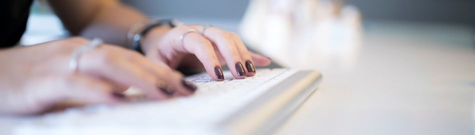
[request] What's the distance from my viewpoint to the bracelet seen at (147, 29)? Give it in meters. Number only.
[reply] 0.875
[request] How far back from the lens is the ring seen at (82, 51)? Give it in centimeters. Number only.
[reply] 51.5
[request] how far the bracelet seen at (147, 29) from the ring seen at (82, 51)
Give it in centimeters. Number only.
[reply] 36.1
